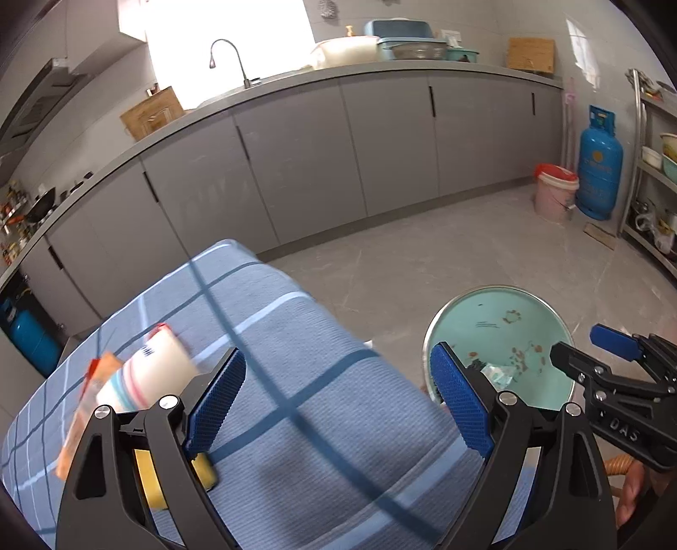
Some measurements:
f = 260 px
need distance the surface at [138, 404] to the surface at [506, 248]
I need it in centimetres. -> 122.7 centimetres.
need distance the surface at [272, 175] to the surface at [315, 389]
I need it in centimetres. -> 96.4 centimetres.
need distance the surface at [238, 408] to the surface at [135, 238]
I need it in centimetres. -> 116.4 centimetres.
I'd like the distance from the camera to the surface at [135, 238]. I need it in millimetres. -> 933 millimetres.
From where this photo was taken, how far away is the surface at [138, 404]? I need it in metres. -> 0.128 metres.
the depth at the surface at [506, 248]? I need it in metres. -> 0.955 metres.
